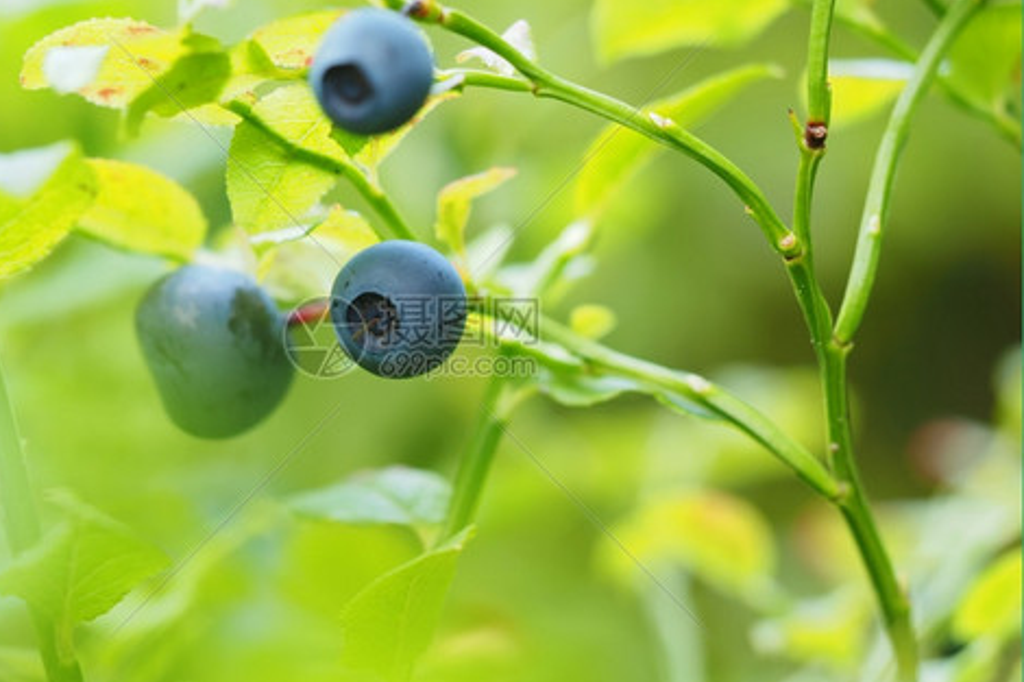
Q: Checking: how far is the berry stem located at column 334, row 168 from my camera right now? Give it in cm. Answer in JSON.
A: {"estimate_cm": 9.7}
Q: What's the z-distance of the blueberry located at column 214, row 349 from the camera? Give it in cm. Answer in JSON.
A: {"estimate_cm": 10.8}
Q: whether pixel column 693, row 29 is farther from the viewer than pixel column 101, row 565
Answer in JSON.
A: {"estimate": true}
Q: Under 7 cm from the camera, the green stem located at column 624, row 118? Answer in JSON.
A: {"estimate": false}
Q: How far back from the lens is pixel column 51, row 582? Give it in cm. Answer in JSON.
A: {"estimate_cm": 8.8}
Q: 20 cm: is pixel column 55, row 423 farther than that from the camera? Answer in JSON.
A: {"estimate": false}
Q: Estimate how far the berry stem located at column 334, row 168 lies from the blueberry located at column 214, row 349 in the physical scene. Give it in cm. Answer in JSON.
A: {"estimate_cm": 1.6}
